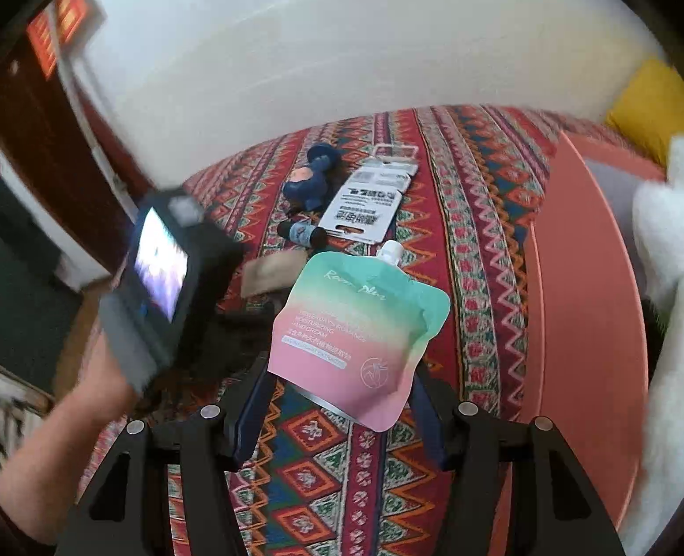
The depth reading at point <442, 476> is 14.0 centimetres.
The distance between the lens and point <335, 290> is 10.3 centimetres.
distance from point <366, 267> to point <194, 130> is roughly 74.1 centimetres
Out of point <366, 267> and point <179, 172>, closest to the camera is point <366, 267>.
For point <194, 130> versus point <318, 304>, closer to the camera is point <318, 304>.
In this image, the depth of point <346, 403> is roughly 9.0 centimetres.
